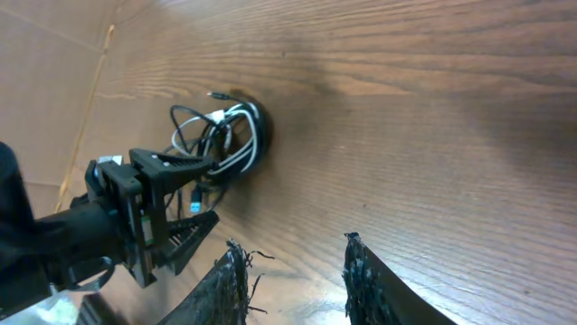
Question: Determine whether the point at (362, 263) is located at a distance greater than 4.9 inches from the camera.
Answer: No

Question: How much is the distance from the point at (562, 104) to the point at (521, 23), in inches? Digits only.
Answer: 2.6

Question: Checking: how far is the point at (513, 172) from my camera right now, in inches? Digits only.
Answer: 7.7

Question: Could you figure out which of the point at (135, 51) and the point at (521, 23) is farther away?
Answer: point at (135, 51)

